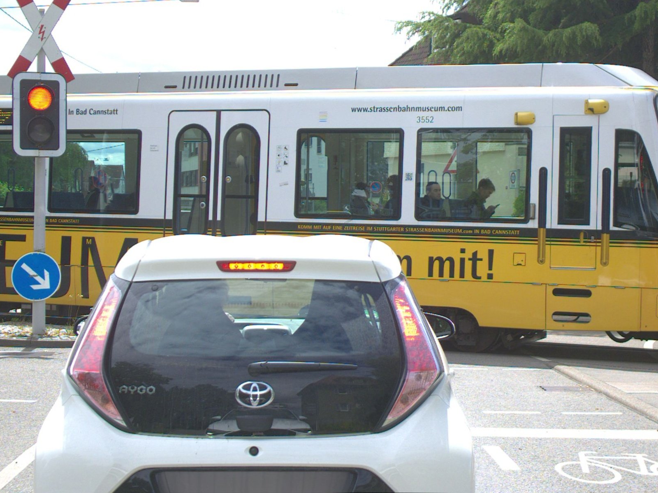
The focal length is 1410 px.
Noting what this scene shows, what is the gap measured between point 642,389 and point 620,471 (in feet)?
16.2

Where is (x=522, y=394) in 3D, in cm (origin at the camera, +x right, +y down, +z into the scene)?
(186, 141, 1356)

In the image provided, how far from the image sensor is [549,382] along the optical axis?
14774 mm

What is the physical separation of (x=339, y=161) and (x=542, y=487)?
1308cm

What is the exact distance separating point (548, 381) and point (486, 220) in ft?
10.5

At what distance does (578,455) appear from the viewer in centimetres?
963

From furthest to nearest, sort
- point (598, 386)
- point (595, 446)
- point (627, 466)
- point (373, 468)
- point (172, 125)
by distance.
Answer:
1. point (172, 125)
2. point (598, 386)
3. point (595, 446)
4. point (627, 466)
5. point (373, 468)

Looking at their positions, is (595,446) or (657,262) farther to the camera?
(657,262)

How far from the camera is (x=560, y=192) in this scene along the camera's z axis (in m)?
17.4

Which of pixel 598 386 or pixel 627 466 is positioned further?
pixel 598 386

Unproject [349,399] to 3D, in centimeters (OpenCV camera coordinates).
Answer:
(7, 53, 493)

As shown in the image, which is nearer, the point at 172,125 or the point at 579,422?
the point at 579,422

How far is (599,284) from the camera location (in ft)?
56.6

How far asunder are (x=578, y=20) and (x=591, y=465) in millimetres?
21634

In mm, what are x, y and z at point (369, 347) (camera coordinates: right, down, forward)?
(145, 363, 5093)

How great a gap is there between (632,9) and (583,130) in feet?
38.9

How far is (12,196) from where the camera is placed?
74.3 feet

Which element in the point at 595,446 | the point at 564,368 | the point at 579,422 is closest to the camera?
the point at 595,446

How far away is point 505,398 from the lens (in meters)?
13.1

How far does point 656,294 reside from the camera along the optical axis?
676 inches

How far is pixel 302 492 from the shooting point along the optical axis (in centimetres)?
503

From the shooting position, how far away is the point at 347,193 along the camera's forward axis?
2081cm

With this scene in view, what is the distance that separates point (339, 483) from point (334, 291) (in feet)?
2.39
